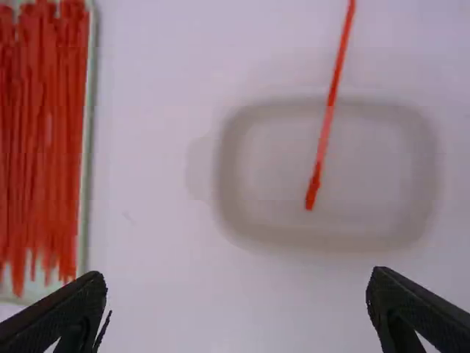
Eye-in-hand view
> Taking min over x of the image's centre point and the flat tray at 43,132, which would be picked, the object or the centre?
the object
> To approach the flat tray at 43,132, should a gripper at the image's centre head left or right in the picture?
left
